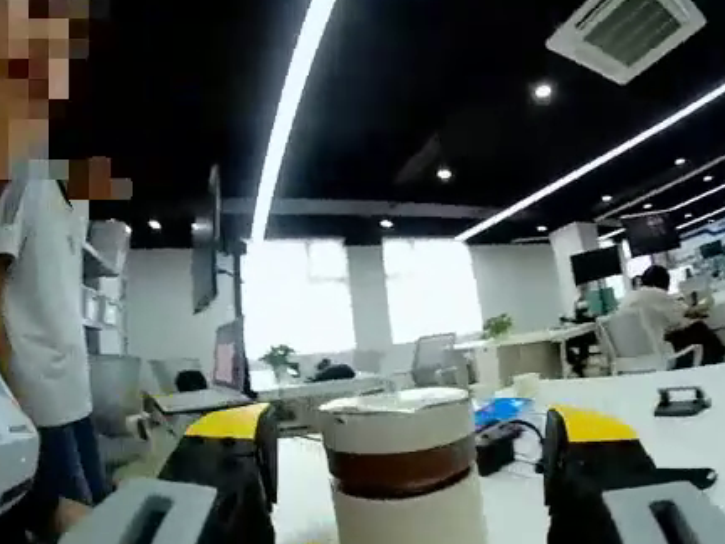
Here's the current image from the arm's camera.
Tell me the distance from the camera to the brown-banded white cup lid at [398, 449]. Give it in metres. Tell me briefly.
0.10 m from the camera.
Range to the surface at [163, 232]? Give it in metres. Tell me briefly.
4.31 m or so.
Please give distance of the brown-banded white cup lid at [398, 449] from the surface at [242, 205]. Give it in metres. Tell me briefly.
Roughly 4.15 m.
